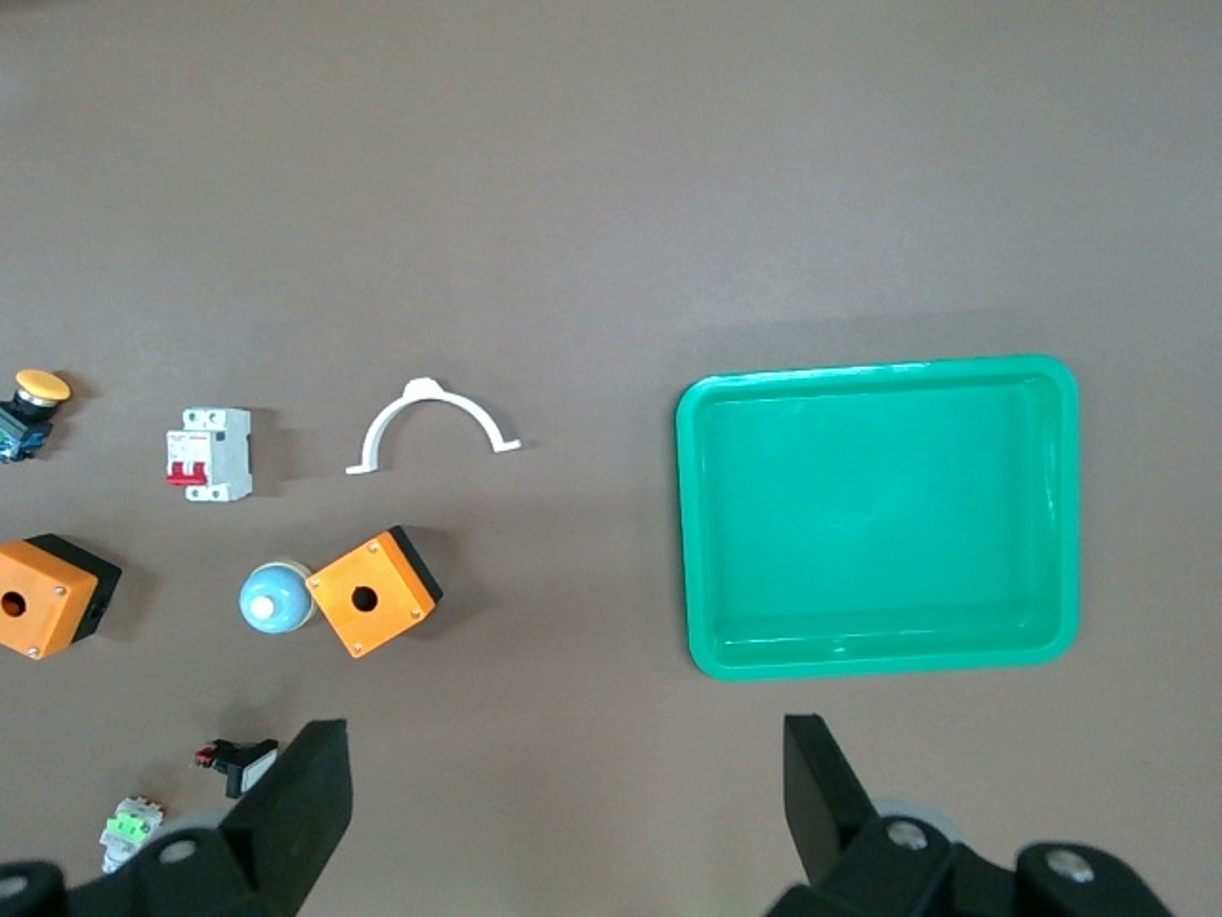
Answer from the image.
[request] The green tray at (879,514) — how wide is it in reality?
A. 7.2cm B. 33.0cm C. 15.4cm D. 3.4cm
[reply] B
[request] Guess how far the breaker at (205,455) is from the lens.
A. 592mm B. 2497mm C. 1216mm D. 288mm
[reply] A
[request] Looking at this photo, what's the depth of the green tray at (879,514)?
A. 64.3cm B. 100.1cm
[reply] A
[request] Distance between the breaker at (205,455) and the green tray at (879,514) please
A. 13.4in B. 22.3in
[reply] B
